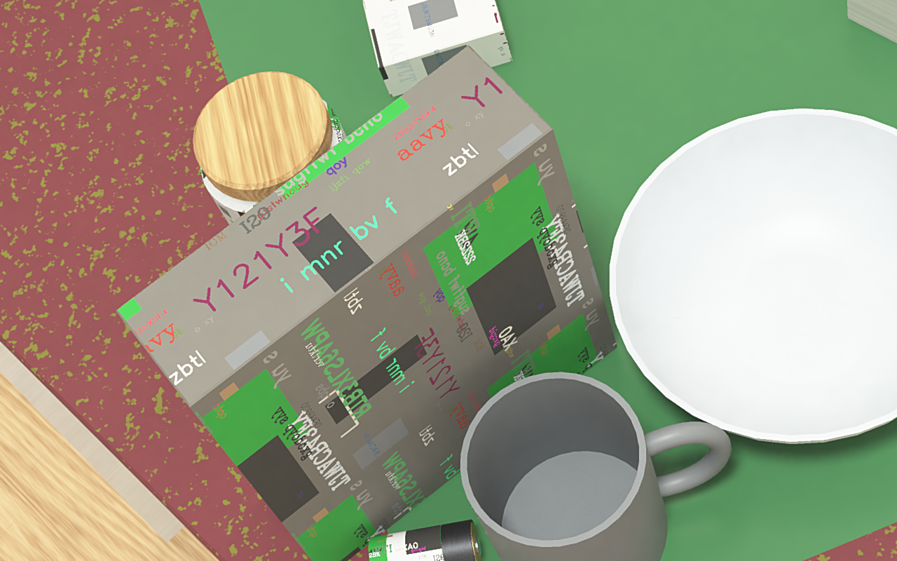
Input: distance from camera to the bowl at [768, 276]?
Output: 37.0in
Input: Which one is more in the foreground, the mug at [576, 472] or the box at [382, 306]?
Output: the box
Input: what is distance between the box at [382, 306] and the bowl at [768, 276]
Output: 9.8in
Input: Depth reading at the battery at [429, 544]?
Output: 34.9in
Input: What is the depth value of the surface at [485, 224]?
Output: 30.9in
